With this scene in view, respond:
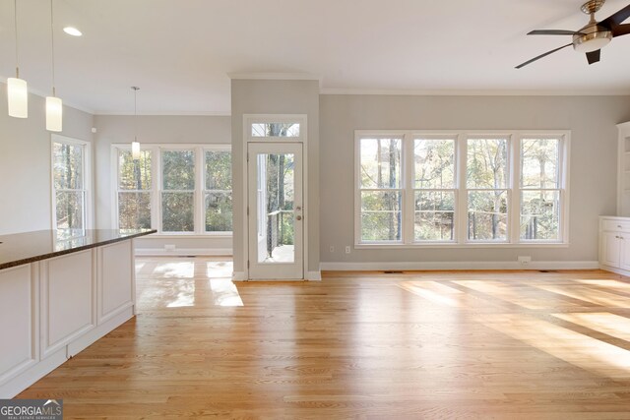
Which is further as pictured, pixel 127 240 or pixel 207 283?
pixel 207 283

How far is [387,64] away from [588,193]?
415cm

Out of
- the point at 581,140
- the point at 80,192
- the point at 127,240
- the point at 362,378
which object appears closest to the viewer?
the point at 362,378

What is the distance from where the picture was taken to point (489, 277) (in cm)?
470

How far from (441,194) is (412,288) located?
76.6 inches

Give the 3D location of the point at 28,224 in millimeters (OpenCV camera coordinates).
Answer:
(-4634, 238, 4957)

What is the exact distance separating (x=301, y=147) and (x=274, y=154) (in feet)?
1.38

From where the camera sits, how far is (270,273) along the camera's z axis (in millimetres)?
4559

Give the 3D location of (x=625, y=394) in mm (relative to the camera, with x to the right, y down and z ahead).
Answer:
(1957, 1166, 1935)

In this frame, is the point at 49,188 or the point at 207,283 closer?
the point at 207,283

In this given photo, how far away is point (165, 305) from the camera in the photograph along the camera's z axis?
3564mm

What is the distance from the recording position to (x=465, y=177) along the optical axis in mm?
5207

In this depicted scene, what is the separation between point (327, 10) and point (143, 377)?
3.42 meters

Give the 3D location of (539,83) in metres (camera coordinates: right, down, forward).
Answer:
(3.53, -1.99, 4.81)

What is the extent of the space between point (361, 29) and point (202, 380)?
3514 millimetres

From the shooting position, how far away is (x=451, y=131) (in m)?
5.17

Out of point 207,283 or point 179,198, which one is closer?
point 207,283

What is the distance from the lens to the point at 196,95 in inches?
213

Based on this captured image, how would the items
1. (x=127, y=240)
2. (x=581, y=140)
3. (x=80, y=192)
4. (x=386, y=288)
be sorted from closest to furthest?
(x=127, y=240) < (x=386, y=288) < (x=581, y=140) < (x=80, y=192)

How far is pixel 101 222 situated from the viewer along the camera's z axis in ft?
21.2

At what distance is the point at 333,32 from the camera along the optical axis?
3314 millimetres

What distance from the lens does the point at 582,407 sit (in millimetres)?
1817

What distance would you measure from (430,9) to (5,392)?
433 centimetres
